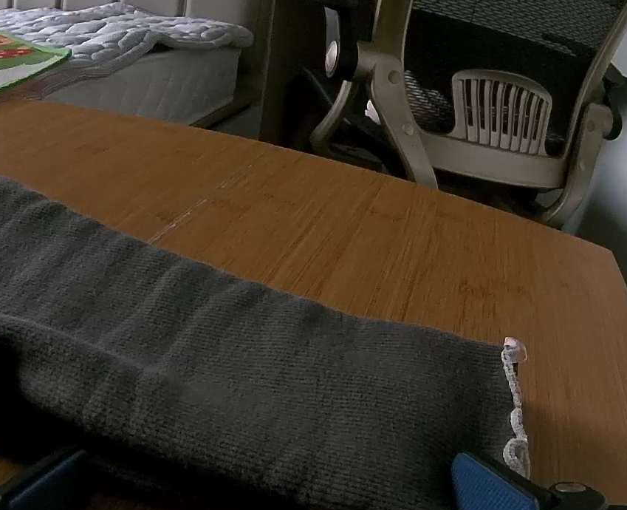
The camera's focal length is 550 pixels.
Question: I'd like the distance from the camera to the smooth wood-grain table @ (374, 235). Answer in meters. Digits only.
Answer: 0.312

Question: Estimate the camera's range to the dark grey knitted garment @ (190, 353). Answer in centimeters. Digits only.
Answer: 17.7

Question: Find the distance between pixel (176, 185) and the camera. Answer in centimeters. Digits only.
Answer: 32.9

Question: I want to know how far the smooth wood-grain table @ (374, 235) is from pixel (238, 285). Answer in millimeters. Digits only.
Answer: 124

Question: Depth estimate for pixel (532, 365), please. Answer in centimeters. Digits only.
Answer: 23.4

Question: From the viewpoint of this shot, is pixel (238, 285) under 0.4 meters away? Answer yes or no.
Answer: yes

